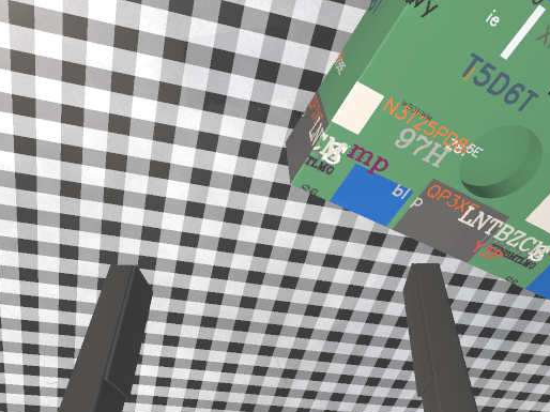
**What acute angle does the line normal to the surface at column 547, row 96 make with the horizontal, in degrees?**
90

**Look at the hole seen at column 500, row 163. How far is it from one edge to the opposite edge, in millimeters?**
29

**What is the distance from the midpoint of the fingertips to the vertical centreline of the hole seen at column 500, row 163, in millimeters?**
81

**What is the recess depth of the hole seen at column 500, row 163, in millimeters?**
8

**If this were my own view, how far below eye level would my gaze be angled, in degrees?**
55

